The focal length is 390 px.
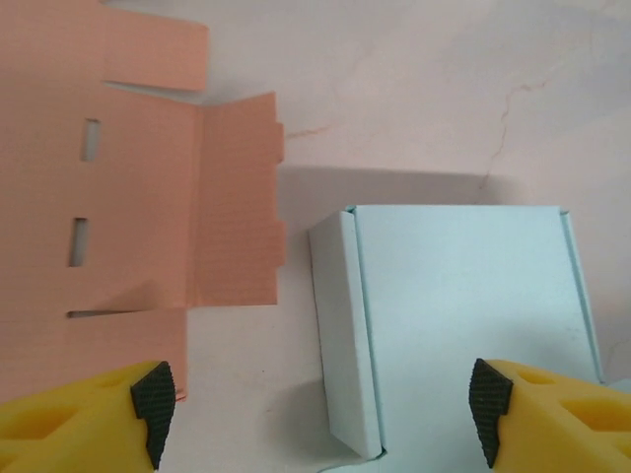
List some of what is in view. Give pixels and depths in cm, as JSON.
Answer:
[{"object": "flat orange cardboard blank", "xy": [119, 218], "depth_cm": 16.6}]

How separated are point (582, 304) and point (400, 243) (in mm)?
125

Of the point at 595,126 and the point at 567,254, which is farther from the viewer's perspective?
the point at 595,126

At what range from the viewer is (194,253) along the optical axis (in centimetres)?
17.6

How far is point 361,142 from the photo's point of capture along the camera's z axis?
0.227 metres

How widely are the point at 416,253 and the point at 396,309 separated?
0.092 ft

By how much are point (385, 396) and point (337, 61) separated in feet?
0.609

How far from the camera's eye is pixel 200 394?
0.167 m

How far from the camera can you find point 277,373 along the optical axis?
0.182 m

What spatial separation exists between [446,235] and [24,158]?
0.186m

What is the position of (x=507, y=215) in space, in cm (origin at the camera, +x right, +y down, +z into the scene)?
(10.3, -1.1, 20.7)

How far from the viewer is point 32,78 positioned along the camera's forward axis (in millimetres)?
161

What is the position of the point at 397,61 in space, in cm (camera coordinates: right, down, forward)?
(5.3, -11.4, 25.2)

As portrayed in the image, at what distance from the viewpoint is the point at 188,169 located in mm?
182

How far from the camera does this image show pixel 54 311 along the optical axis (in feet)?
0.492

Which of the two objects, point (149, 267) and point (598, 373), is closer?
point (149, 267)

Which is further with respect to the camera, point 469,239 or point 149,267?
point 469,239

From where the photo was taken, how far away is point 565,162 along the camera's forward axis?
1.013 ft
